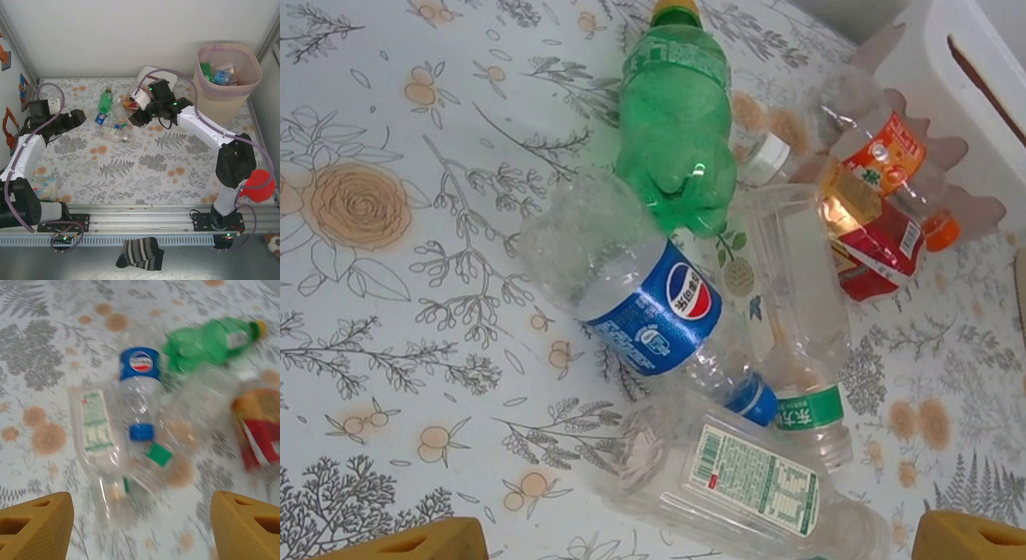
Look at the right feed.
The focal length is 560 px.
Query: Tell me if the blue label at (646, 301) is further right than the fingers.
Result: No.
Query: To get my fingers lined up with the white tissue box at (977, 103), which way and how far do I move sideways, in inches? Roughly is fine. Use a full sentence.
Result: The sideways correction needed to align the end effector with the white tissue box at (977, 103) is 8 in right.
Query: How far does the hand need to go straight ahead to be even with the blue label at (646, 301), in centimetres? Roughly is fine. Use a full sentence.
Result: Depth-wise, along the approach, the blue label at (646, 301) lies in front of the fingers by 15 cm.
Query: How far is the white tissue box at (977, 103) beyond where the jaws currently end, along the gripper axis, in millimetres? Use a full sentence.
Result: Counting only the direction the gripper points, the white tissue box at (977, 103) is ahead of the jaw tips by 371 mm.
